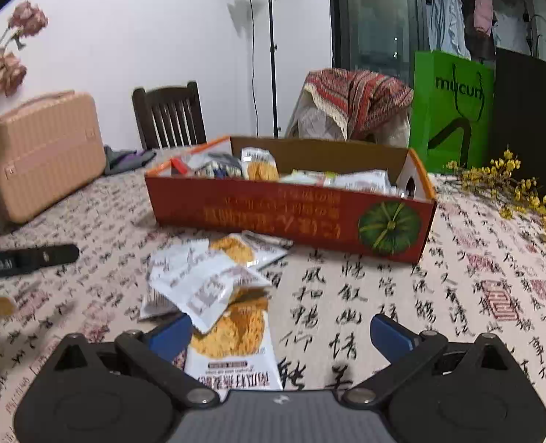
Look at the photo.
Of pixel (75, 116) and the box at (281, 213), the shallower in depth is the box at (281, 213).
Pixel (194, 210) lies at roughly 0.312 m from the camera.
The direct distance between the box at (281, 213) and pixel (194, 210) works out to 0.108 m.
In this image, the depth of pixel (238, 221) is roughly 0.297 m.
Measured in 3D, the distance from pixel (247, 90) to pixel (218, 185) is 1.787 m.
The z-distance from the camera to pixel (218, 185) is 0.281 m.
